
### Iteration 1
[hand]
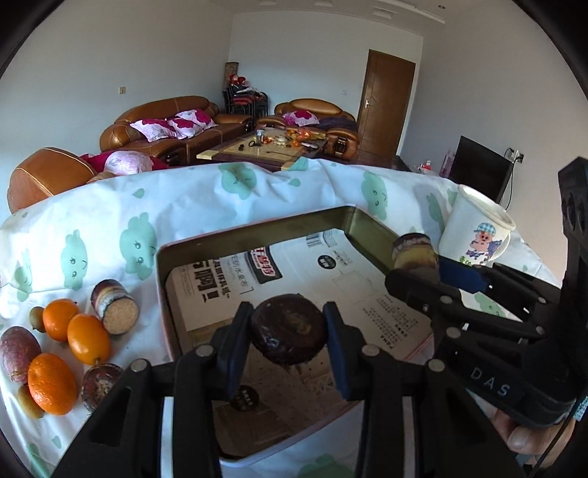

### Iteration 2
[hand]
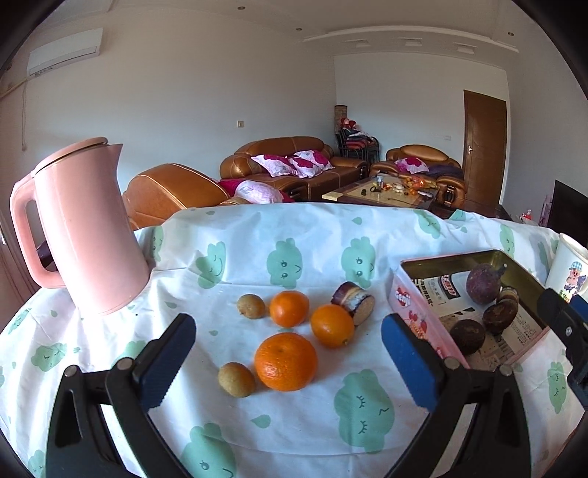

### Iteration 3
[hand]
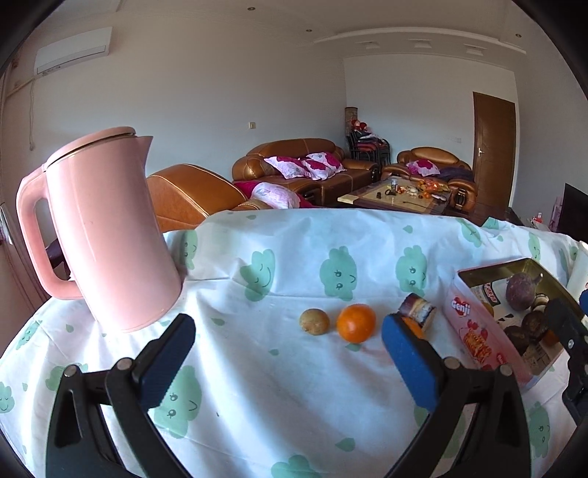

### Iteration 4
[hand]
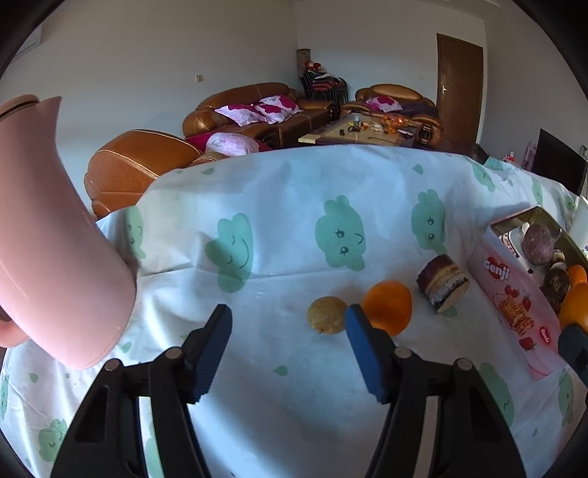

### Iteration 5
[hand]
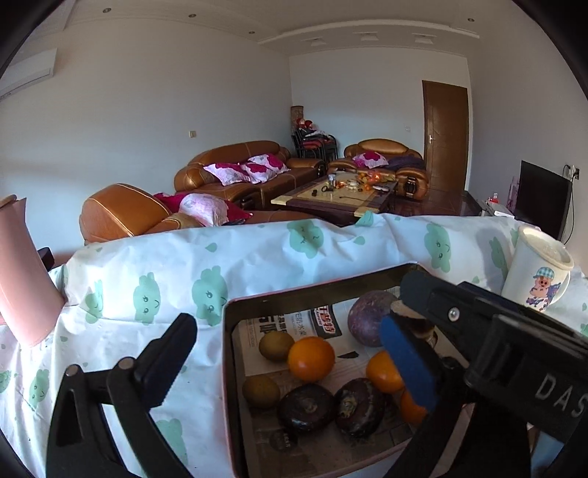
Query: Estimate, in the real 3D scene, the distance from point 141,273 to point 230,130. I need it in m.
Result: 3.242
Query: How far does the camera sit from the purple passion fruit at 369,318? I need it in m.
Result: 0.161
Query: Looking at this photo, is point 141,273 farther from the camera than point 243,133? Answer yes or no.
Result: no
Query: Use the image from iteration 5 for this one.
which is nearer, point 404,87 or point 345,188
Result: point 345,188
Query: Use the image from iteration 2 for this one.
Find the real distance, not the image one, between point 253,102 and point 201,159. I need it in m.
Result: 1.114
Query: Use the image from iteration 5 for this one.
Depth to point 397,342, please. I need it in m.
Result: 0.084
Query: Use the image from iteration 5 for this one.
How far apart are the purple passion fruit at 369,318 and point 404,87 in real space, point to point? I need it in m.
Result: 4.531
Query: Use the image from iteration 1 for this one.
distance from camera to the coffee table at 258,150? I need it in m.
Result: 1.551
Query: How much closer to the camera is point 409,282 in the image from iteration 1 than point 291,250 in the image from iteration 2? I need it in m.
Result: 0.165
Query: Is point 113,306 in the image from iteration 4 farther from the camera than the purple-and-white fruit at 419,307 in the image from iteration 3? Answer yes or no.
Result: no
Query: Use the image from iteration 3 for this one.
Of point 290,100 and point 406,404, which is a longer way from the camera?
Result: point 290,100
